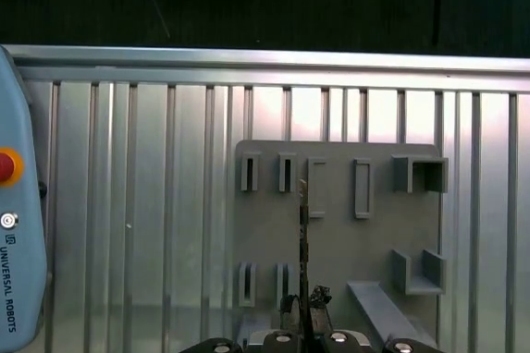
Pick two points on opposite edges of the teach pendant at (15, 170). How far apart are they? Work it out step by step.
True size ≈ 26.3 cm
Edge pixels: (15, 68), (15, 350)
Size in the image = 350 - 68 = 282 px
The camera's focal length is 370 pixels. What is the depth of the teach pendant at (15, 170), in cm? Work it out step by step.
Depth = focal length · true size / size in the image = 370 · 26.3 / 282 = 34.5 cm
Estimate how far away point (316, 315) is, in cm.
14.1
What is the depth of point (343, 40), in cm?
117.8
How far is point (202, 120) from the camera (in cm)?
37.4
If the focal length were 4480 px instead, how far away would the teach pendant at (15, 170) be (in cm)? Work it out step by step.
Depth = focal length · true size / size in the image = 4480 · 26.3 / 282 = 417.8 cm
